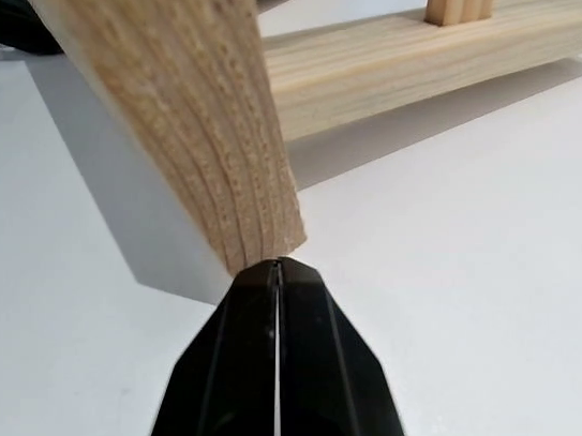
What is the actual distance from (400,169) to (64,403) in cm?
14.2

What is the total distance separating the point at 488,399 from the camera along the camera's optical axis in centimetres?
8.2

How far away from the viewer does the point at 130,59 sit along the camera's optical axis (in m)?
0.063

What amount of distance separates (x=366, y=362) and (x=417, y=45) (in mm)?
113

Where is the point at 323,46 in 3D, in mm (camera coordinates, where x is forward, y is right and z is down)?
(127, 12, -63)

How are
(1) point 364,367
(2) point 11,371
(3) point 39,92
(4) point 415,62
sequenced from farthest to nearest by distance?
1. (3) point 39,92
2. (4) point 415,62
3. (2) point 11,371
4. (1) point 364,367

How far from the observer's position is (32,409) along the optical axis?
80mm

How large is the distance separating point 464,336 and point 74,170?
0.170 meters

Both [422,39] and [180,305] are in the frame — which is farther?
[422,39]

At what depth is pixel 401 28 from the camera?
0.137 metres

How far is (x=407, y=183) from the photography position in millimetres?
136

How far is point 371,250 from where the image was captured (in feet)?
0.376

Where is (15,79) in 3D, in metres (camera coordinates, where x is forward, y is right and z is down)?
(0.213, -0.180, -0.090)

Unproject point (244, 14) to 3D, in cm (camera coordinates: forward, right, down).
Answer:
(6.6, -0.9, -3.9)

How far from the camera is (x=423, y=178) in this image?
0.139 metres

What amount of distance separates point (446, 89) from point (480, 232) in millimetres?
58

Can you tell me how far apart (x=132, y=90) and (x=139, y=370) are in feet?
0.244

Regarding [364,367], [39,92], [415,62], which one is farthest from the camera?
[39,92]

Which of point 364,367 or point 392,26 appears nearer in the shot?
point 364,367

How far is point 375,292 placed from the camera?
0.104m

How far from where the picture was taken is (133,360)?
3.59 inches

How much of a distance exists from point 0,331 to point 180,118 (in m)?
0.092

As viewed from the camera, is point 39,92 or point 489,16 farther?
point 39,92
